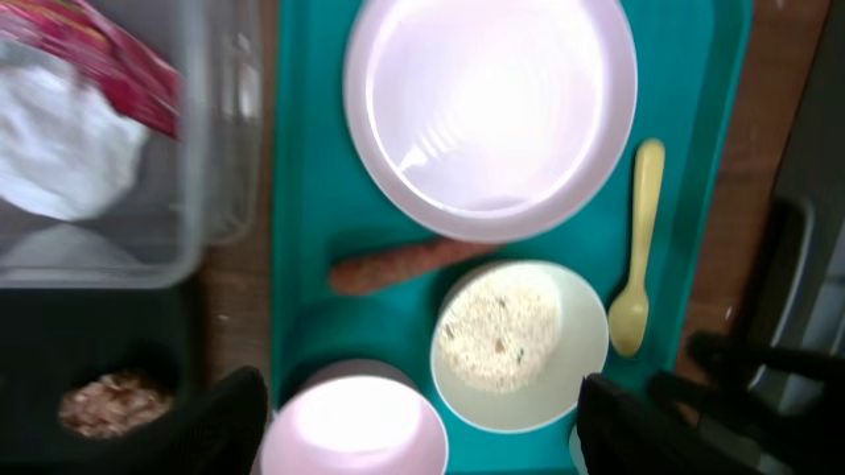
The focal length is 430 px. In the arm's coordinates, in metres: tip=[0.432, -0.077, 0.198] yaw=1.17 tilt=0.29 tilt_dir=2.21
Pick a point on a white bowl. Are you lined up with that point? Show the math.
White bowl: at (518, 411)
Where the gripper would land: (377, 227)
Error right in the picture ≈ 0.101 m
Error up in the picture ≈ -0.136 m
Picture right, in the arm's axes = (cos(yaw), sin(yaw)) = (cos(1.17), sin(1.17)) = (0.390, 0.921)
Picture up, in the arm's axes = (-sin(yaw), cos(yaw)) = (-0.921, 0.390)
Move = error right * picture right + error up * picture up = 0.101 * (0.390, 0.921) + (-0.136) * (-0.921, 0.390) = (0.165, 0.040) m
New position = tip + move = (0.432, -0.077) + (0.165, 0.040) = (0.597, -0.037) m
Length of the move = sqrt(0.165^2 + 0.040^2) = 0.170 m
Lined up (within 0.02 m)? 0.170 >= 0.02, so no
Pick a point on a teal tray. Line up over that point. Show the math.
Teal tray: at (338, 219)
Where the gripper would land: (377, 227)
Error right in the picture ≈ -0.025 m
Error up in the picture ≈ 0.006 m
Picture right, in the arm's axes = (cos(yaw), sin(yaw)) = (cos(1.17), sin(1.17)) = (0.390, 0.921)
Picture up, in the arm's axes = (-sin(yaw), cos(yaw)) = (-0.921, 0.390)
Move = error right * picture right + error up * picture up = -0.025 * (0.390, 0.921) + 0.006 * (-0.921, 0.390) = (-0.015, -0.021) m
New position = tip + move = (0.432, -0.077) + (-0.015, -0.021) = (0.417, -0.098) m
Length of the move = sqrt((-0.015)^2 + (-0.021)^2) = 0.026 m
Lined up before moving (within 0.02 m)? 0.026 >= 0.02, so no
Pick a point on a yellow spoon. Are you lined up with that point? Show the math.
Yellow spoon: at (629, 309)
Where the gripper would land: (377, 227)
Error right in the picture ≈ 0.187 m
Error up in the picture ≈ -0.064 m
Picture right, in the arm's axes = (cos(yaw), sin(yaw)) = (cos(1.17), sin(1.17)) = (0.390, 0.921)
Picture up, in the arm's axes = (-sin(yaw), cos(yaw)) = (-0.921, 0.390)
Move = error right * picture right + error up * picture up = 0.187 * (0.390, 0.921) + (-0.064) * (-0.921, 0.390) = (0.132, 0.147) m
New position = tip + move = (0.432, -0.077) + (0.132, 0.147) = (0.564, 0.070) m
Length of the move = sqrt(0.132^2 + 0.147^2) = 0.198 m
Lined up (within 0.02 m)? 0.198 >= 0.02, so no
